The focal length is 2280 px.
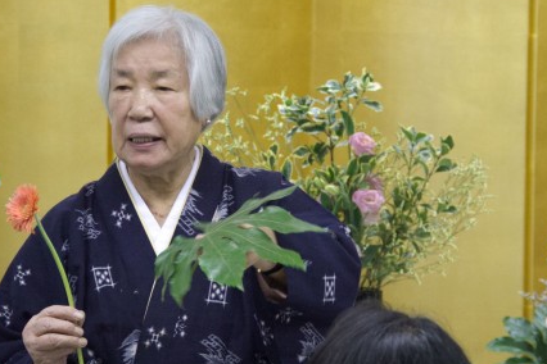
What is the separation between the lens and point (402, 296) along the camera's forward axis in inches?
278

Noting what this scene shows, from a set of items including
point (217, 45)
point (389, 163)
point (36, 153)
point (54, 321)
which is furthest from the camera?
point (36, 153)

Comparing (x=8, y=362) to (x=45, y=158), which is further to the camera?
(x=45, y=158)

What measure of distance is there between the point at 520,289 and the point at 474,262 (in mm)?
165

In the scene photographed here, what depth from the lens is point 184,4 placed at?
7030mm

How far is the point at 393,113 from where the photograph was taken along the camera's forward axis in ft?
23.6

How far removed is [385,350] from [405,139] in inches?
129

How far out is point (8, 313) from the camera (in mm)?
3232

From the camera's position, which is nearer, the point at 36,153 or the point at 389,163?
the point at 389,163

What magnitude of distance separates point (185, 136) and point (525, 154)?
12.8 feet

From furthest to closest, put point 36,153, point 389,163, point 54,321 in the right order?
point 36,153 > point 389,163 > point 54,321

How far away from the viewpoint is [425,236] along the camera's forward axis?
488 cm

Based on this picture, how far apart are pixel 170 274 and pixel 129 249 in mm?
1017

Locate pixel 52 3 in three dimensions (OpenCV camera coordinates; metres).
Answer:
(-0.67, -0.54, 6.89)

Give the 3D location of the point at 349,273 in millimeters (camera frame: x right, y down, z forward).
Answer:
(105, 126, 3129)

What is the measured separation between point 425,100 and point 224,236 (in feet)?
16.2

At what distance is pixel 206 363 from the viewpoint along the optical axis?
3146 millimetres

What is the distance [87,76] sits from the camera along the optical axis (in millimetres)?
6966

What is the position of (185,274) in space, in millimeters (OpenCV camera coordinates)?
(-83, 88, 2156)

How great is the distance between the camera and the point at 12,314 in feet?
10.6

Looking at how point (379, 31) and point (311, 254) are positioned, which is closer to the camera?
point (311, 254)

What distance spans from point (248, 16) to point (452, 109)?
2.31ft

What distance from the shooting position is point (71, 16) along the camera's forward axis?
691cm
